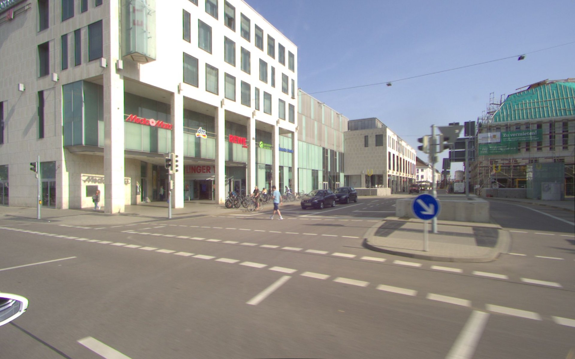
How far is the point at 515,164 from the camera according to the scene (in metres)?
49.5

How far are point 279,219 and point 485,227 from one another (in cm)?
874

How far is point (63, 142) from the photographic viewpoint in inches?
880

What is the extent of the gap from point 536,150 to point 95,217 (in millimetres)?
65764

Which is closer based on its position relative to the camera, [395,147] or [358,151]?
[358,151]

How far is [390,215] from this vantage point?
633 inches

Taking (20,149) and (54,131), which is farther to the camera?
(20,149)

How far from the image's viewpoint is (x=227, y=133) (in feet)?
113

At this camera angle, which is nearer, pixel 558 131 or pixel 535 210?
pixel 535 210

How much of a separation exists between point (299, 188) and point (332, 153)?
23937mm

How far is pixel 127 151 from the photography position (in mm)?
24405

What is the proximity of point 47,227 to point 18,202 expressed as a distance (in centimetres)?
1743

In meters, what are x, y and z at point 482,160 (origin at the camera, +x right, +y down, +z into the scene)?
(37.28, -4.52, 56.27)

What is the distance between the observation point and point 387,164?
65297 mm

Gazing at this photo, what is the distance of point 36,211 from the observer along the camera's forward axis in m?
21.0

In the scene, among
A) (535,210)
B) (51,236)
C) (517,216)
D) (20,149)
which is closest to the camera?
(51,236)

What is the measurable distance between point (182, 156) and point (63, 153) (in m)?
8.50

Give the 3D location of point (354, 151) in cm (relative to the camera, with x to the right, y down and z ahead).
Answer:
(1542, -746, 6818)

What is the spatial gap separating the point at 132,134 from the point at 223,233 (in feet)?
60.5

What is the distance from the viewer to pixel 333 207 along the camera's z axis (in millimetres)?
23874

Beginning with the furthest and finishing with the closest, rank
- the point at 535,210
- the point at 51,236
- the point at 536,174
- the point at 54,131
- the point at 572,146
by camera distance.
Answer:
the point at 572,146
the point at 536,174
the point at 54,131
the point at 535,210
the point at 51,236

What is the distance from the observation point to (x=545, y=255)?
23.8 ft

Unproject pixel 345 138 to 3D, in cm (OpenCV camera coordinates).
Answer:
(1351, -1057, 6936)
